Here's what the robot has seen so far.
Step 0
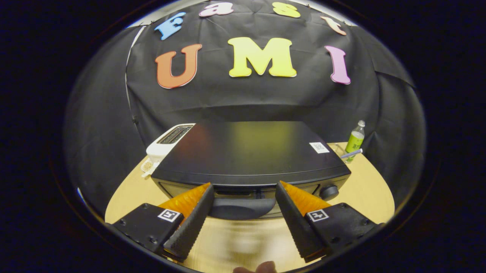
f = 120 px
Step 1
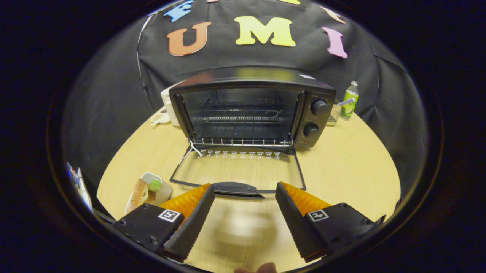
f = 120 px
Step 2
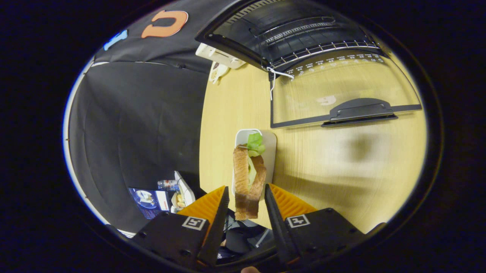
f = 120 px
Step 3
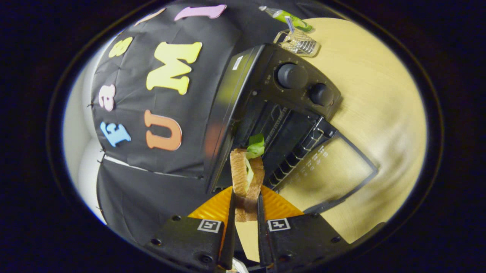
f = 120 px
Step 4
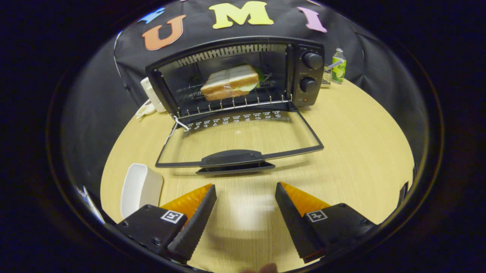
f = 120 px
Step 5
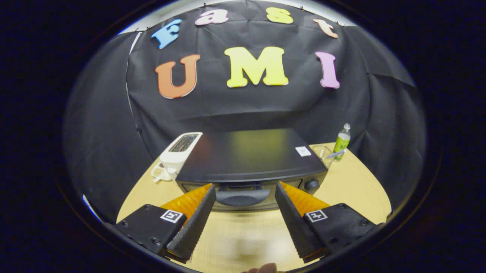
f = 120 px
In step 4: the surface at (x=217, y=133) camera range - 24.7 centimetres
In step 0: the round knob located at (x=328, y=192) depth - 13.1 centimetres
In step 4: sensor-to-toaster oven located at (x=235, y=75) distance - 21.1 centimetres
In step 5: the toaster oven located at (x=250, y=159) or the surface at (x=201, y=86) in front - the toaster oven located at (x=250, y=159)
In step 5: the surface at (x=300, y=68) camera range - 58.8 centimetres
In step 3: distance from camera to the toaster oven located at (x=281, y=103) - 14.4 centimetres
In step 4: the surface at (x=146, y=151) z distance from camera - 24.7 centimetres
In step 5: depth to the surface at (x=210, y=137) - 38.6 centimetres
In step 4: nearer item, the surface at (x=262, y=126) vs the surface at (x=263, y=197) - the surface at (x=263, y=197)
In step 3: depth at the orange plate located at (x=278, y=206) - 8.8 centimetres
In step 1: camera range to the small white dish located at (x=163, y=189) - 18.6 centimetres
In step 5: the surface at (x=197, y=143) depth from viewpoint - 35.1 centimetres
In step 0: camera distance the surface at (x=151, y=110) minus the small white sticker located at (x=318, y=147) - 46.0 centimetres
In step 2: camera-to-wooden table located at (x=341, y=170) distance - 13.3 centimetres
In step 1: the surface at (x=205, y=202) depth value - 10.7 centimetres
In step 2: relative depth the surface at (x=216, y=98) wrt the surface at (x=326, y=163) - 30.1 centimetres
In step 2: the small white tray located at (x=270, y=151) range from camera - 22.2 centimetres
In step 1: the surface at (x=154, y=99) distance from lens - 80.3 centimetres
